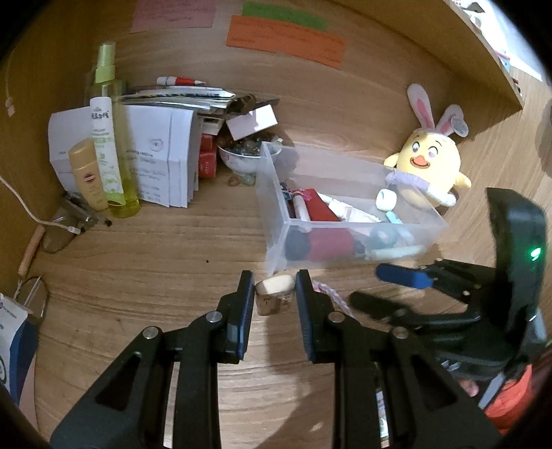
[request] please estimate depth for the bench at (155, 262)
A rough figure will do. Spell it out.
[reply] Twenty centimetres
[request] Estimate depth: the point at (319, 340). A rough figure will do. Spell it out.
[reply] Seven centimetres
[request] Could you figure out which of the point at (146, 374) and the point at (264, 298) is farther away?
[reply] The point at (264, 298)
